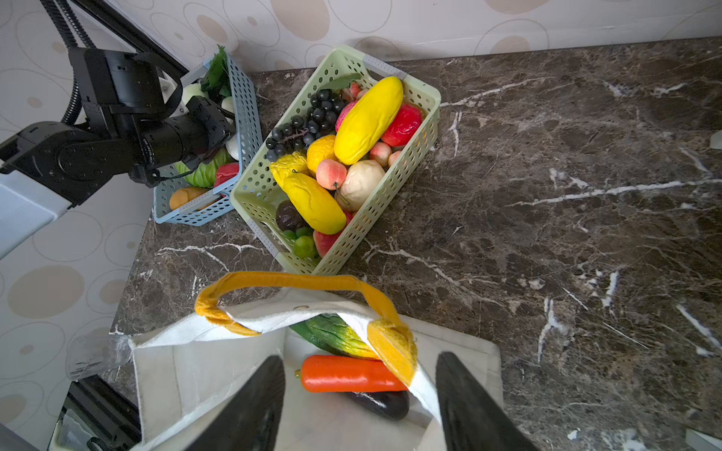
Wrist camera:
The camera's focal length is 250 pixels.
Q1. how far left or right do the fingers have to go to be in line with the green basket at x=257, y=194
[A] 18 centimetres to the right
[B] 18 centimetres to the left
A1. [B]

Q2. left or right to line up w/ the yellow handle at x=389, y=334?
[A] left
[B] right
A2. [B]

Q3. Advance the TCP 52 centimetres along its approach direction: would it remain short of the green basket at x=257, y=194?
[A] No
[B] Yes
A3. [A]

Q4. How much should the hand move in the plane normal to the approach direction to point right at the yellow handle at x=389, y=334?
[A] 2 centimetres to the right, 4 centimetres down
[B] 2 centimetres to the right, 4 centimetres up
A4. [A]

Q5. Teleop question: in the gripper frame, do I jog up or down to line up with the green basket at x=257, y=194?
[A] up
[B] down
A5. [B]

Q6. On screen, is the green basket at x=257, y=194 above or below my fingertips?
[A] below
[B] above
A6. [B]

